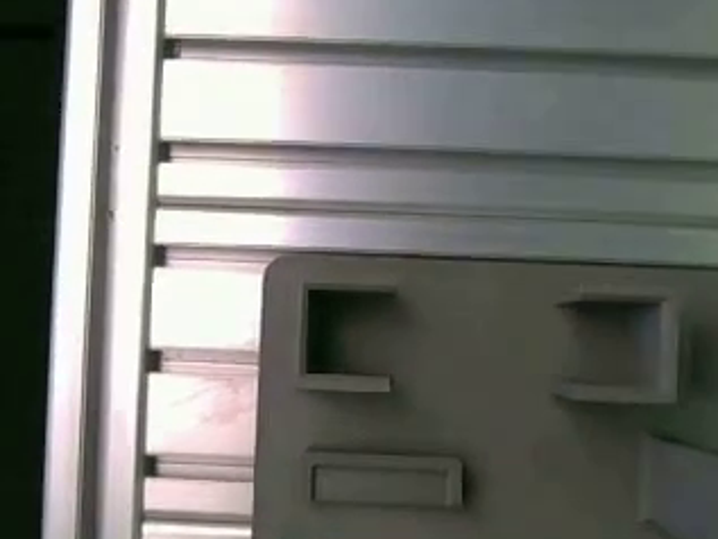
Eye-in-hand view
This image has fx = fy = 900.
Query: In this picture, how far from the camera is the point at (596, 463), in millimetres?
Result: 327 mm
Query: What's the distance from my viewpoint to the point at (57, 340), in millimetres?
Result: 335 mm
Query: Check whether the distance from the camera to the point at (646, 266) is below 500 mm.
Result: yes
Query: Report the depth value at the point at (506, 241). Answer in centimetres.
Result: 34.1 cm
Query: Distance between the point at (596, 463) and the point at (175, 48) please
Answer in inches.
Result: 8.8 in
